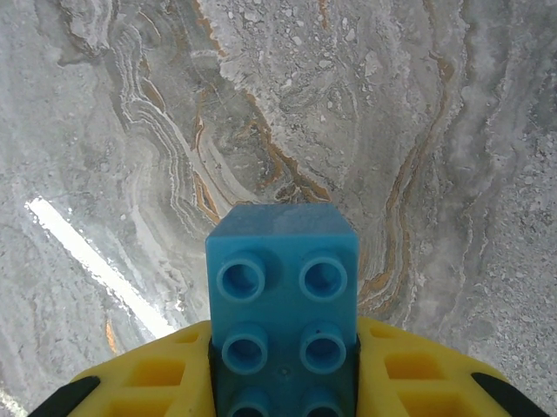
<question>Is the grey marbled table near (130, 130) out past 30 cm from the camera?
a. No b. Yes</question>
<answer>a</answer>
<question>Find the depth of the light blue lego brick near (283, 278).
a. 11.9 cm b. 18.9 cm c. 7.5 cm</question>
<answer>c</answer>
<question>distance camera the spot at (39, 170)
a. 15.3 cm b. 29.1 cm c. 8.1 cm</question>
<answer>a</answer>
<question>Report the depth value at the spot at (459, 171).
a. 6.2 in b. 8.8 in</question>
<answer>a</answer>
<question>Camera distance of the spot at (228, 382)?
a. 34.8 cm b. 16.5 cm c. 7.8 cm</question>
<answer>c</answer>
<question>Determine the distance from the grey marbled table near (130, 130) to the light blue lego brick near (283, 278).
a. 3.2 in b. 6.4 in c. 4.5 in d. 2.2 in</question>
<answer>c</answer>
